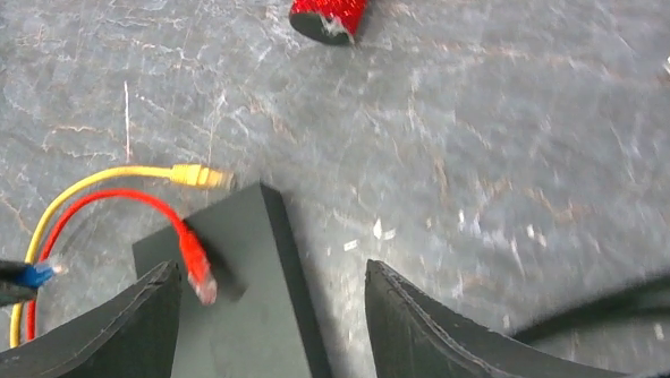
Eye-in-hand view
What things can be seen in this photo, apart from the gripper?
Yellow and red cables, a blue-tipped item, a dark flat box, a sparkly red object, a grey surface
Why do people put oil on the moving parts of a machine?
Oil reduces friction, so the parts move smoothly and wear out more slowly.
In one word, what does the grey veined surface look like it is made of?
Stone
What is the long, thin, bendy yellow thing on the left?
It is a network cable with a plug on its end.
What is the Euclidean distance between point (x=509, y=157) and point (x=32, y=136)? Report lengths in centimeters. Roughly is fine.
Approximately 39 centimetres.
